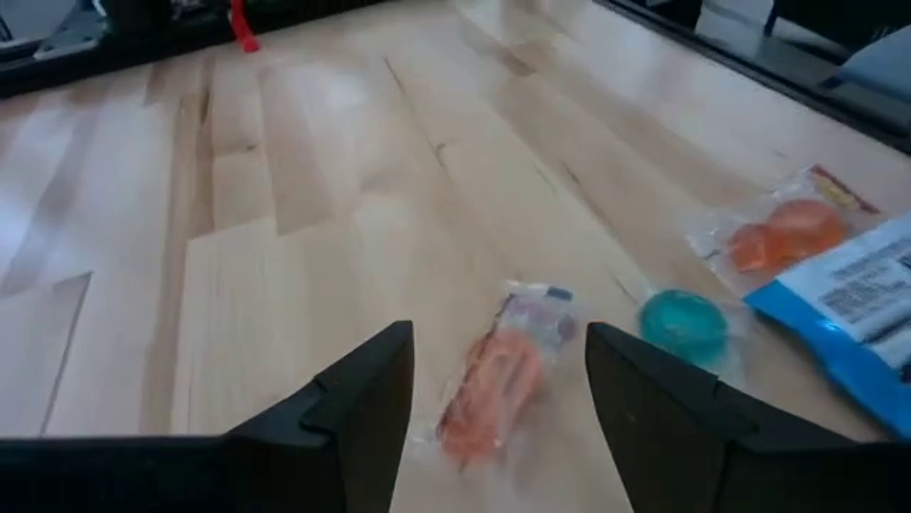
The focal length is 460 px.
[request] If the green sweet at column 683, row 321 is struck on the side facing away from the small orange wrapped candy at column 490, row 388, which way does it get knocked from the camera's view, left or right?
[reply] Left
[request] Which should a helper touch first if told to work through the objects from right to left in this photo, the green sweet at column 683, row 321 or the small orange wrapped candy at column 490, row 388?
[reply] The green sweet
